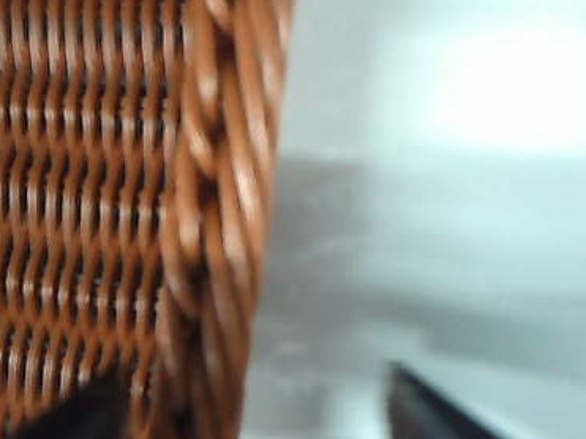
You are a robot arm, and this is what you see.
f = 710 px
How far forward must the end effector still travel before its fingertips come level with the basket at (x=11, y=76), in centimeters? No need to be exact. 8cm
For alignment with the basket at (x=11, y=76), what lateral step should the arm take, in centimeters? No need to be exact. Left 6cm
